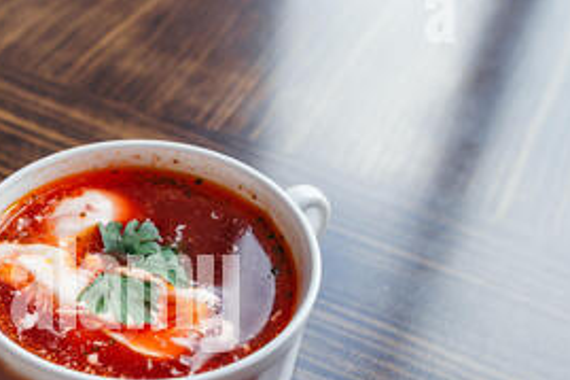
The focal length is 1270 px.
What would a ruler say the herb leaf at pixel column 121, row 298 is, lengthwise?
about 2.5 cm
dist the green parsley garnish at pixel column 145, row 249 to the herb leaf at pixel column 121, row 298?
about 2.5 cm
